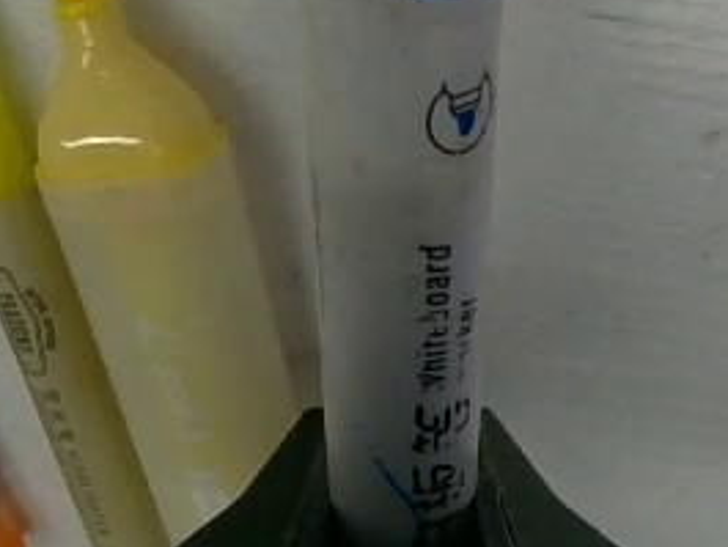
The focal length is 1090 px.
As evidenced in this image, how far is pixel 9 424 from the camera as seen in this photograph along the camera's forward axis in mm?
164

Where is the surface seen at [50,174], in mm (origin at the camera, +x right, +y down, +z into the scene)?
(-37, -12, 127)

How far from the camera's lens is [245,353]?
14.0 centimetres

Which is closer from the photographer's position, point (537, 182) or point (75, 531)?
point (537, 182)

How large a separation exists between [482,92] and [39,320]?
0.08 m

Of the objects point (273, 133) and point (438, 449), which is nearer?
point (438, 449)

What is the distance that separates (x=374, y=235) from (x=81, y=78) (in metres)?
0.05

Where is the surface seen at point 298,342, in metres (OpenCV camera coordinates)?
(-0.009, 0.009, 0.152)

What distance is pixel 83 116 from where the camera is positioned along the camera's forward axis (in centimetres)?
12.3

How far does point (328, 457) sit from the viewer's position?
4.13 inches

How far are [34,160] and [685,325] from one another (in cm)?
8.8

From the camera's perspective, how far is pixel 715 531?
0.552 feet

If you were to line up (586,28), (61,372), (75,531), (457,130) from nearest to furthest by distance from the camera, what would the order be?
(457,130), (586,28), (61,372), (75,531)

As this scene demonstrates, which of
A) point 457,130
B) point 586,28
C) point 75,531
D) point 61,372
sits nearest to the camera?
point 457,130

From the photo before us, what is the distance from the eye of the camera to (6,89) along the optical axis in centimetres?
13.3

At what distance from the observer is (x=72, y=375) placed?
14.7cm

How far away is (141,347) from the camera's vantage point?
138 mm

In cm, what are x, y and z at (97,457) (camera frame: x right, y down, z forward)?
(-3.7, 2.6, 15.5)

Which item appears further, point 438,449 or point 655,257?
point 655,257

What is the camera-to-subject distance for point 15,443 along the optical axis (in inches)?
6.55

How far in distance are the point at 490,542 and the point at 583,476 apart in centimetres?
7.3

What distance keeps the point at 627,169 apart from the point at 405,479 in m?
0.06

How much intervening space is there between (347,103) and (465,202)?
0.042 ft
